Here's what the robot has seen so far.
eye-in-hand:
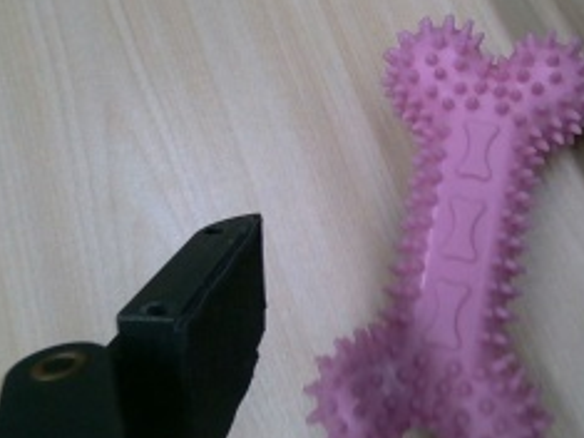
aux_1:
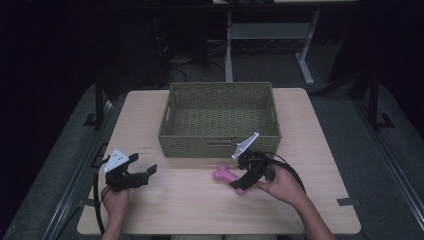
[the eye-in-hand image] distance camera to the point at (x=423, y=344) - 12.4 cm.
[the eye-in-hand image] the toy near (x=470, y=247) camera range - 12.5 cm.
